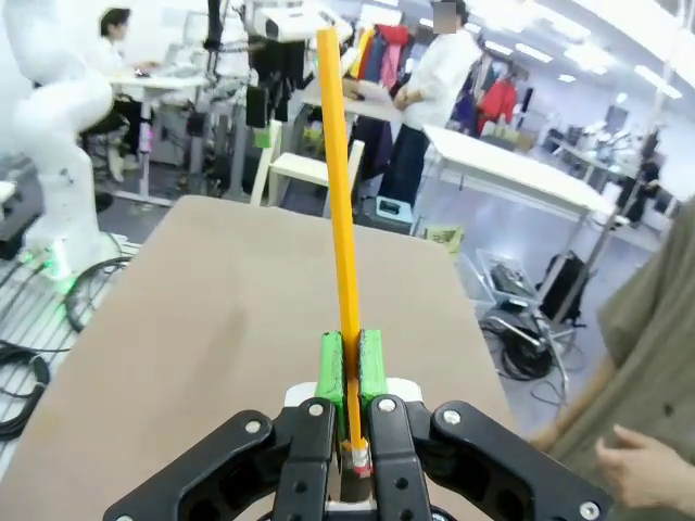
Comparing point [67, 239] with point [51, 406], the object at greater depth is point [67, 239].
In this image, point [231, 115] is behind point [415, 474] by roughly 81 inches.
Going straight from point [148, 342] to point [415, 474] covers 18 inches.
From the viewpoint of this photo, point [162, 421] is 14 inches away.
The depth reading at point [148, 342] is 18 inches.
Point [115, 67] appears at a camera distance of 84 inches.
